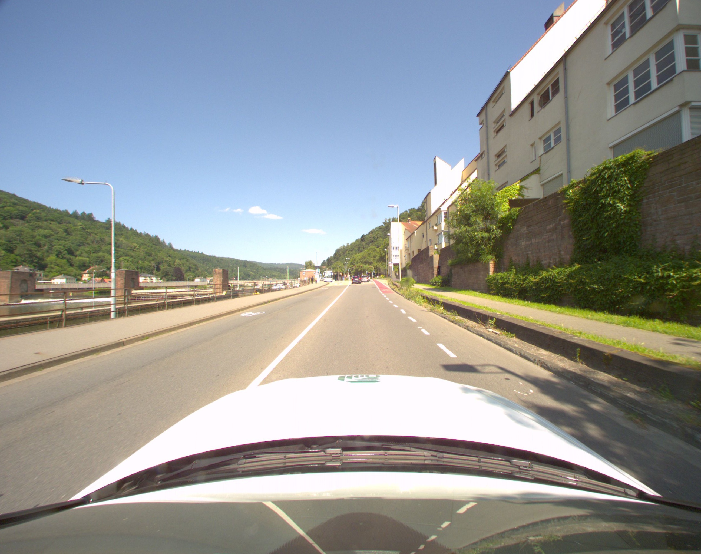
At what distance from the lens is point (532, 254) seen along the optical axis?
42.2ft

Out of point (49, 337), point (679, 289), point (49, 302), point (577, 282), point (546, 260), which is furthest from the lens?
point (546, 260)

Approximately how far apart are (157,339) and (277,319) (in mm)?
3682

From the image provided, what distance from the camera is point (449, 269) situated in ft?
81.5

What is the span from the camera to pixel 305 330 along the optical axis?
7632mm

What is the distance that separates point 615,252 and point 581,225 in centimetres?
143

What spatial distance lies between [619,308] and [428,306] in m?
5.90

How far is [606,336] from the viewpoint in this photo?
5116 millimetres

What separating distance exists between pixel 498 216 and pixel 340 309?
11.0 metres

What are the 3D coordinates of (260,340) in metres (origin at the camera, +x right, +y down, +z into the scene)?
(-2.39, 1.61, 6.59)

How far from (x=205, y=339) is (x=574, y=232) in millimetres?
13133

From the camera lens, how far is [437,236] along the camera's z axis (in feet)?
124

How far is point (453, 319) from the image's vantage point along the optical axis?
8.69 m

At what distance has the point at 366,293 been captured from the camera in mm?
23231

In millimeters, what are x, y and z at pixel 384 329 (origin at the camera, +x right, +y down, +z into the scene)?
(846, 1529, 7487)

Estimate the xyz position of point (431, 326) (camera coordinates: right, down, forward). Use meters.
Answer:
(2.32, 1.54, 7.94)

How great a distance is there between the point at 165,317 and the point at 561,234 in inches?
642

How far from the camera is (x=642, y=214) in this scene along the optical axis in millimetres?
7850

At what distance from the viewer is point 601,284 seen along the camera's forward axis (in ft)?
26.3

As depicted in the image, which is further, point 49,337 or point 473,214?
point 473,214

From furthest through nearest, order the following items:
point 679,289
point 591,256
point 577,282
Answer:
1. point 591,256
2. point 577,282
3. point 679,289

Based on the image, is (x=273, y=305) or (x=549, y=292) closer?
(x=549, y=292)
